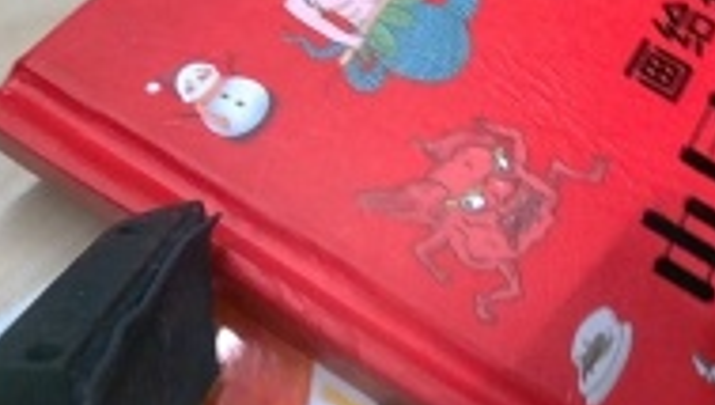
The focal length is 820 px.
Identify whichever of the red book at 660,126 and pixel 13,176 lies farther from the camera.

pixel 13,176

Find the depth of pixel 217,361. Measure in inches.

approx. 3.6 in

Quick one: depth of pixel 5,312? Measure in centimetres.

approx. 11.7 cm

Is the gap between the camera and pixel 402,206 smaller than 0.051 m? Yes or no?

no

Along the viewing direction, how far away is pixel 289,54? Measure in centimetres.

approx. 10.4 cm

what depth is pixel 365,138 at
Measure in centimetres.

approx. 10.0 cm

